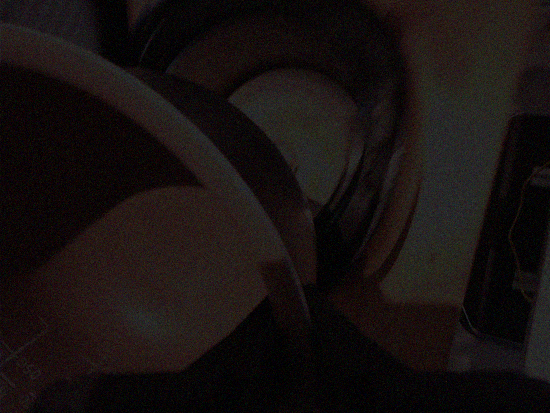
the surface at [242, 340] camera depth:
93 millimeters
